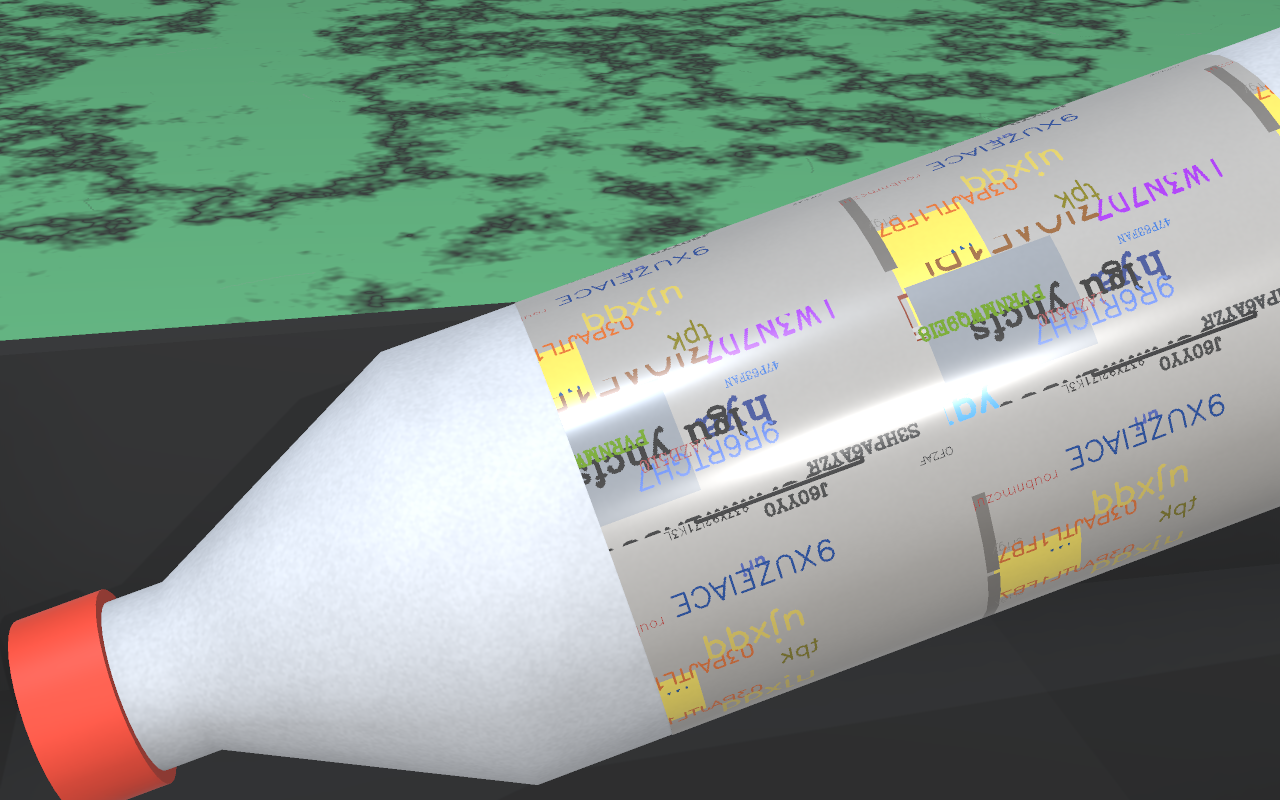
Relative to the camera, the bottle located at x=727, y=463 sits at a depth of 10.5 inches.
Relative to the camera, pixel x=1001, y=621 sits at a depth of 16.9 inches.
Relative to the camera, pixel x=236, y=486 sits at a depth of 15.8 inches.
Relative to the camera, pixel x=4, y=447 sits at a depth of 15.4 inches.
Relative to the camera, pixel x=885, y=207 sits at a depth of 11.2 inches.
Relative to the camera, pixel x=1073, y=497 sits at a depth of 10.8 inches.
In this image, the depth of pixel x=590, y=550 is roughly 10.5 inches.
